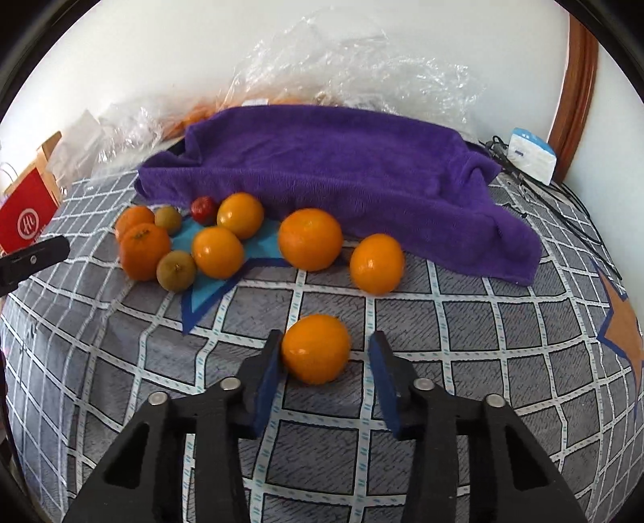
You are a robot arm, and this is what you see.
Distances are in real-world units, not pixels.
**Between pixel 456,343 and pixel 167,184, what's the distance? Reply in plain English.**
That's roughly 25.8 centimeters.

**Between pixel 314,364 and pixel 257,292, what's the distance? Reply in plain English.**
That's roughly 6.5 centimeters.

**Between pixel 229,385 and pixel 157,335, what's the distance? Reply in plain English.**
That's roughly 8.0 centimeters.

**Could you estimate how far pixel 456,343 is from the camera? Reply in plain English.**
Roughly 12.3 centimeters from the viewpoint.

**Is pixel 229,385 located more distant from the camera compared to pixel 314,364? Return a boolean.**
false

